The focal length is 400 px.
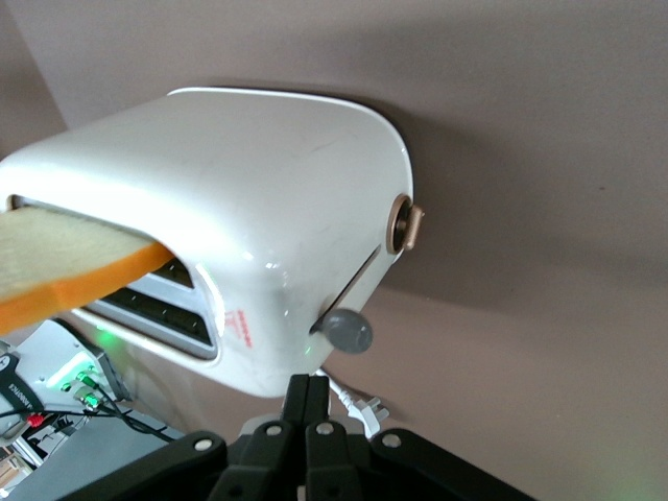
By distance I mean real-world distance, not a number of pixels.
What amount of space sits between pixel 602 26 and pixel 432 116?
3.78 inches

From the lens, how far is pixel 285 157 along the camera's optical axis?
0.199m

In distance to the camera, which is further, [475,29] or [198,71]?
[198,71]

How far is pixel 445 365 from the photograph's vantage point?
37.1cm

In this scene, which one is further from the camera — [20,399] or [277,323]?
[20,399]

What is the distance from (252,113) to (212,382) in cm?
49.8

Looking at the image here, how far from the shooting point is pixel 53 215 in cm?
21.1

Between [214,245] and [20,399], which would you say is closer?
[214,245]

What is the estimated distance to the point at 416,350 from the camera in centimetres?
37.7

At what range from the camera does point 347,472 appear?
84 mm

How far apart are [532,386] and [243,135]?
0.991 feet

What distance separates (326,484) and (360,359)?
351 millimetres

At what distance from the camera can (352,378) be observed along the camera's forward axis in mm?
448

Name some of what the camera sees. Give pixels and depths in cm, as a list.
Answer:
- bronze round dial (401,223): 25.9 cm
- toaster button (349,331): 17.9 cm

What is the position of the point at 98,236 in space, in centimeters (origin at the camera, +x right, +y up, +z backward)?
(-11.6, 0.7, -19.2)

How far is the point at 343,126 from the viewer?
23.6cm

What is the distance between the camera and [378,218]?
23.2 cm

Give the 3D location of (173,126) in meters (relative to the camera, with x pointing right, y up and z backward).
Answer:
(-0.097, 0.073, -0.235)
